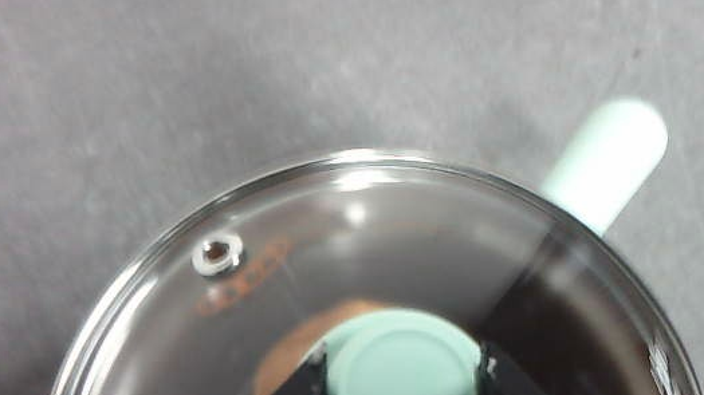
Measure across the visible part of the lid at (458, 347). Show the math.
Physical span ≈ 16.2 cm
Edge pixels: (77, 341), (683, 352)
Apparent span = √((683 − 77)² + (352 − 341)²) = 606 px
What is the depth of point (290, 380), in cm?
10.6
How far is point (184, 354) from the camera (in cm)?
17.0
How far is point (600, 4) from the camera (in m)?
0.42
